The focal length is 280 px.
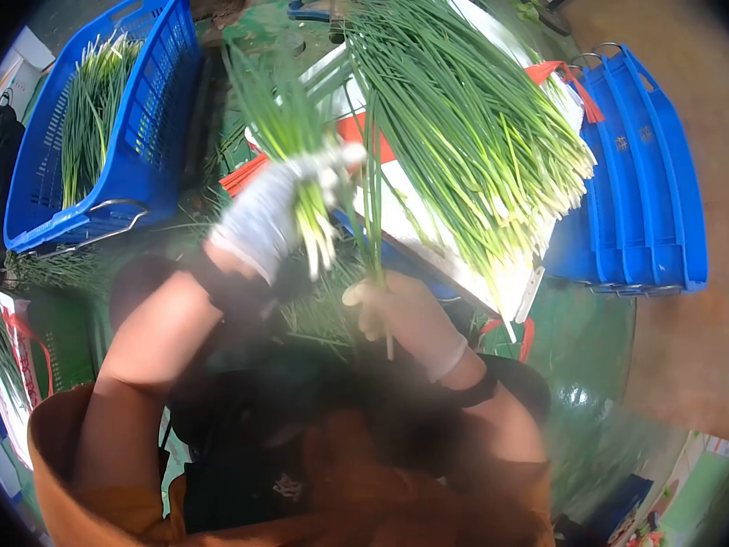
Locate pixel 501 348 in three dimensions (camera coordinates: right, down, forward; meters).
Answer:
(0.413, 0.227, 0.751)

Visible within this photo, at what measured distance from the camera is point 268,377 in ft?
1.06

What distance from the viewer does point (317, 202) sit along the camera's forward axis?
0.24m

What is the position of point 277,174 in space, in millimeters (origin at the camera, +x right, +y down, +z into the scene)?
(-70, -79, 206)

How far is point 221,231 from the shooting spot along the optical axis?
0.637 feet

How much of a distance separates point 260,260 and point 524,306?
1.071 feet

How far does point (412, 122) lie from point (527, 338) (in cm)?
75.0

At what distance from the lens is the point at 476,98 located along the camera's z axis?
32.1 centimetres

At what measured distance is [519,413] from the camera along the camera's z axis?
9.47 inches

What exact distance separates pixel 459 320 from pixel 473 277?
397mm

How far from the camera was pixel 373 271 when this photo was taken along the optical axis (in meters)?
0.28

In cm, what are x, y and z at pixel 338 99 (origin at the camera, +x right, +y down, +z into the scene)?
(-4.0, -25.8, 35.7)

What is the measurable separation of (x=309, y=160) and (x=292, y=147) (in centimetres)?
3.8

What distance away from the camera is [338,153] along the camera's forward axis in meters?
0.23

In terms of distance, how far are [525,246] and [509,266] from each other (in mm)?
40

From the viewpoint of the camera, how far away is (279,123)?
9.54 inches

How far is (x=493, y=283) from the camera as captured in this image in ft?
1.15
